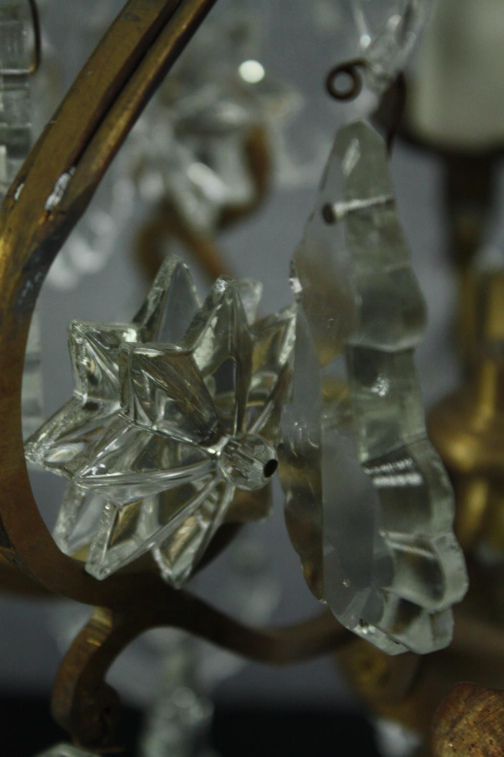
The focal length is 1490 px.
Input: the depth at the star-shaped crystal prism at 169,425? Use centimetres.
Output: It's 21.1 cm away.
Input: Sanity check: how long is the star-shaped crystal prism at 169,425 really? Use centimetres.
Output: Estimated 4.7 cm.
